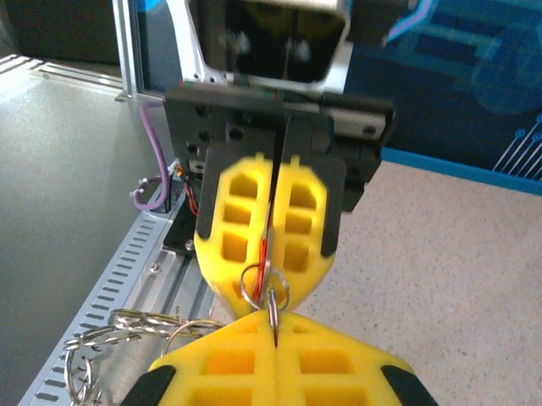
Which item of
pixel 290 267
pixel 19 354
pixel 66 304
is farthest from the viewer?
pixel 66 304

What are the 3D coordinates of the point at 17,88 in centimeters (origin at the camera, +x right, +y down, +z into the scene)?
(-49.7, -23.0, 63.9)

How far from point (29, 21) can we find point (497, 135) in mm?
2038

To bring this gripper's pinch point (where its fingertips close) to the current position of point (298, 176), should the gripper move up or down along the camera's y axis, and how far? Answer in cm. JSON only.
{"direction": "up", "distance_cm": 4.6}

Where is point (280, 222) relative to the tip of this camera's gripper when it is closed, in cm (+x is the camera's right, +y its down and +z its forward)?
(0.2, -2.9, 3.0)

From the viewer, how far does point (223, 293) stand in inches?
4.66

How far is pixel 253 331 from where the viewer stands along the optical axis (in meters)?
0.080

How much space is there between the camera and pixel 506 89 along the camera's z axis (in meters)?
0.633

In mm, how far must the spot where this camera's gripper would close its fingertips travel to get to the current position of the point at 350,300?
338

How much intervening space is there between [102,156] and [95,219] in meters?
0.143

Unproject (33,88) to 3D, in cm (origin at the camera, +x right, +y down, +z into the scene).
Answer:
(-47.3, -23.4, 65.0)

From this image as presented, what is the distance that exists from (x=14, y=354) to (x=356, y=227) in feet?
1.425

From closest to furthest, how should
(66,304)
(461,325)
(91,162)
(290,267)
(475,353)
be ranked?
(290,267) < (66,304) < (475,353) < (461,325) < (91,162)

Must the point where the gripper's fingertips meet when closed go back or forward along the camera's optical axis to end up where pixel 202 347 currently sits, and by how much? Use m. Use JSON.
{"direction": "back", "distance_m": 0.022}

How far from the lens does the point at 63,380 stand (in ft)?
0.956

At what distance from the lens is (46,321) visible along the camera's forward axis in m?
0.327

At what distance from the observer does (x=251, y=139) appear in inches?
5.27

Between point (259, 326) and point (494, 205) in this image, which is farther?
point (494, 205)

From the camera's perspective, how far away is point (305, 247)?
0.124 metres

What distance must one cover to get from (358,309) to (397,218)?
20.4 centimetres

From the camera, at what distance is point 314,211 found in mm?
126

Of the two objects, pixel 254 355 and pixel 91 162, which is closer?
pixel 254 355

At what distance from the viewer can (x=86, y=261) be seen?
38.6 cm

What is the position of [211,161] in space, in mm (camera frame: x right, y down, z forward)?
(-23, -17, 127)

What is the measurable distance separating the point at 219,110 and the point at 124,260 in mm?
320

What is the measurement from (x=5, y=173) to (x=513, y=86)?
876 millimetres

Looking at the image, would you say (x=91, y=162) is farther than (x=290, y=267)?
Yes
